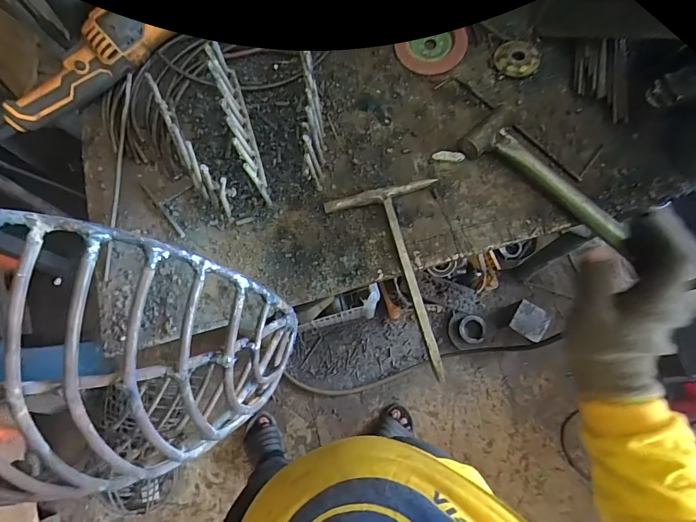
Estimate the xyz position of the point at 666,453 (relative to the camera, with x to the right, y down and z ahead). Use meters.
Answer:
(0.242, 0.147, 0.309)

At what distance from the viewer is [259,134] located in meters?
0.50

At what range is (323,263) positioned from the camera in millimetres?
445

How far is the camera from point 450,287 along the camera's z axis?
1115mm

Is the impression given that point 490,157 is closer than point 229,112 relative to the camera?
No

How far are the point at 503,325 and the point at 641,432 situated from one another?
0.93 metres

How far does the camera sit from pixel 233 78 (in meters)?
0.45

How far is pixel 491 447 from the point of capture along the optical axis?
118.6cm

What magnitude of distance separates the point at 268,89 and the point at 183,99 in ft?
0.35

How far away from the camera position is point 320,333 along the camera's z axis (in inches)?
50.10

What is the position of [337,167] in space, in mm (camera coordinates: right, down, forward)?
(-13, -112, 487)

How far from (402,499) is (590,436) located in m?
0.18

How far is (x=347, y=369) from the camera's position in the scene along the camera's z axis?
4.130 feet

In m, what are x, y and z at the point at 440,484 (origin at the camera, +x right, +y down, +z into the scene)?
(0.070, 0.170, 0.309)

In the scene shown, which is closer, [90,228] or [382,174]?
[90,228]

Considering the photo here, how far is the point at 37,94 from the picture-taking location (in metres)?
0.46

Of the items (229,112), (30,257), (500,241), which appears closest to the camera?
(30,257)

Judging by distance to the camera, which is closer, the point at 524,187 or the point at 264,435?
the point at 524,187

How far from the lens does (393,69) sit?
0.53 m

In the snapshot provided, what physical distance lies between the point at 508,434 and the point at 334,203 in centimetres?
105.6

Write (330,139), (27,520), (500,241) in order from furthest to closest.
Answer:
(27,520), (330,139), (500,241)

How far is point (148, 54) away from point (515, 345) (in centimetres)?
110.6

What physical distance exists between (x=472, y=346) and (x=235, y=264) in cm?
97.5
